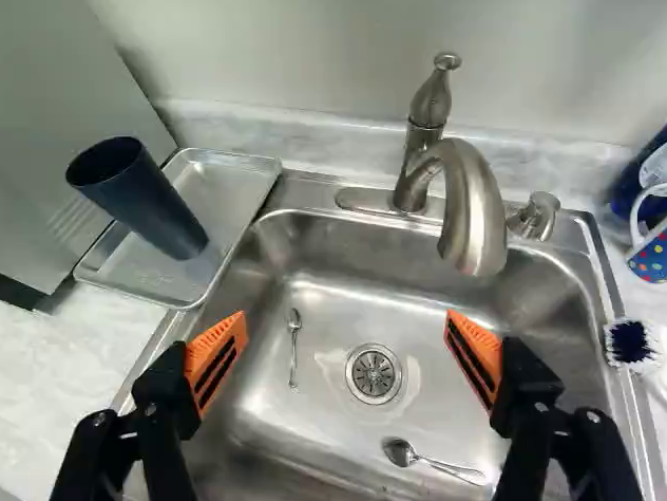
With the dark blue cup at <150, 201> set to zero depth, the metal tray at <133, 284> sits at 0.077 m.
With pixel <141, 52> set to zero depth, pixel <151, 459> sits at -0.375 m.
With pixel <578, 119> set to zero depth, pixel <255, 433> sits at 0.089 m.
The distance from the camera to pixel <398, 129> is 0.430 m.
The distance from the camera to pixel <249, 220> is 0.438 m.
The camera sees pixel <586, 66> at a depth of 0.311 m.
